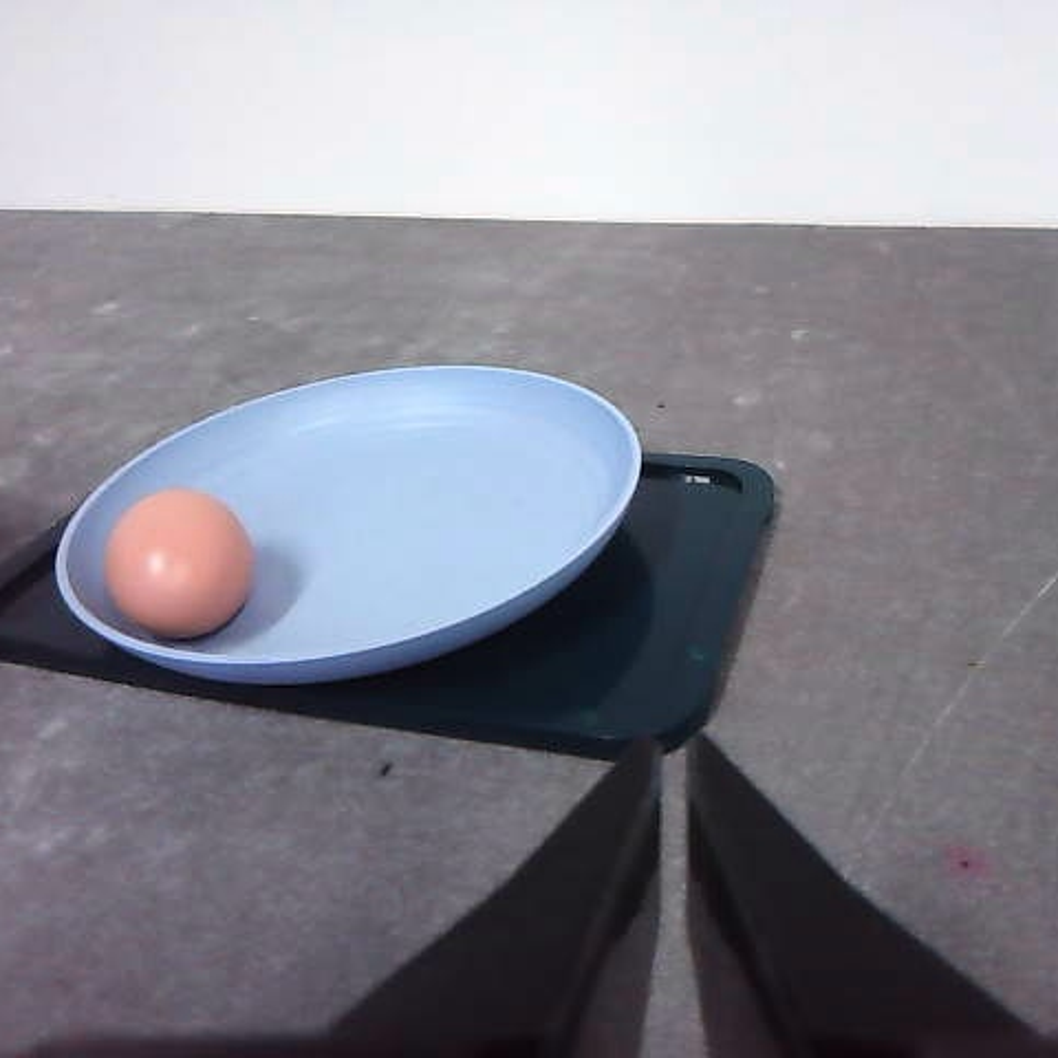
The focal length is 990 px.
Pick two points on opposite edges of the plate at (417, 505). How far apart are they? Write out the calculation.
Physical size ≈ 18.8 cm
Edge pixels: (59, 591), (640, 462)
Size in the image = sqrt((640 - 59)^2 + (591 - 462)^2) = 595 px
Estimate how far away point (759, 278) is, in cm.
61.9
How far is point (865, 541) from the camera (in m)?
0.373
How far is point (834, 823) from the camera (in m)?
0.263
